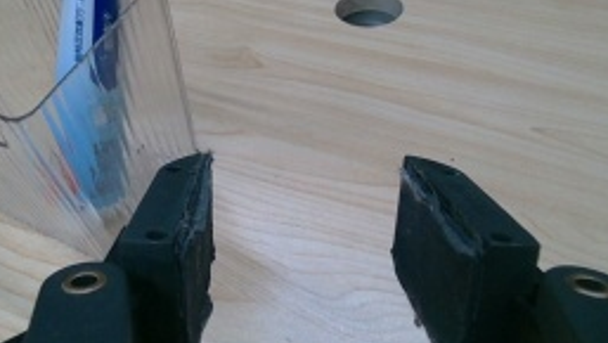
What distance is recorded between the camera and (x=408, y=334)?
0.22 m

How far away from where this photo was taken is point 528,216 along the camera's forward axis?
0.26 m

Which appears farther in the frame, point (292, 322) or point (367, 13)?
point (367, 13)

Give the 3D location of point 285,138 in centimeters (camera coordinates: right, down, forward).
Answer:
(-1.2, -1.9, 30.3)

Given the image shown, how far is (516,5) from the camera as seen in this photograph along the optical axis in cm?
37.6

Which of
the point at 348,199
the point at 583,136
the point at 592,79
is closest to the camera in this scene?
the point at 348,199

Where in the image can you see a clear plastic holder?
(17, 83)

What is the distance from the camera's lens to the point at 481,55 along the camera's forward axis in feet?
1.12

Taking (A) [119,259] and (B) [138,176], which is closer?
(A) [119,259]

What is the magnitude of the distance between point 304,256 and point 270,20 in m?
0.21

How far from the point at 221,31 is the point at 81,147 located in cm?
20.7

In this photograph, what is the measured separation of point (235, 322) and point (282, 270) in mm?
33

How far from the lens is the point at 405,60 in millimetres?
344

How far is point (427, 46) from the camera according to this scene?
35.3 centimetres

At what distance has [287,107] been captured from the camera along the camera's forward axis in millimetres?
320

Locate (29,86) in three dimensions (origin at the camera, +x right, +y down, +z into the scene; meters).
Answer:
(-0.156, -0.049, 0.281)

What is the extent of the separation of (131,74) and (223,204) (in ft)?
0.30

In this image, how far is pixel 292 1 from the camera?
403mm
